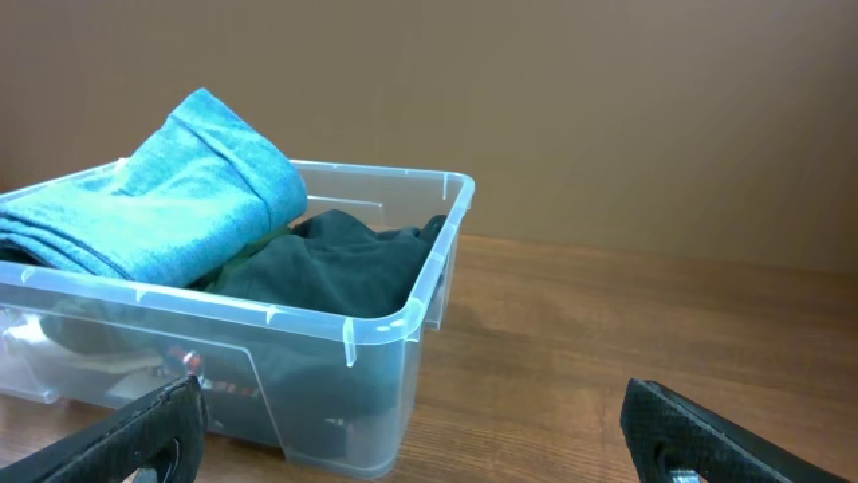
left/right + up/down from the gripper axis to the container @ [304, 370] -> left 67 millimeters, down 94 millimeters
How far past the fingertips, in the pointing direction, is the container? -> roughly 115 millimeters
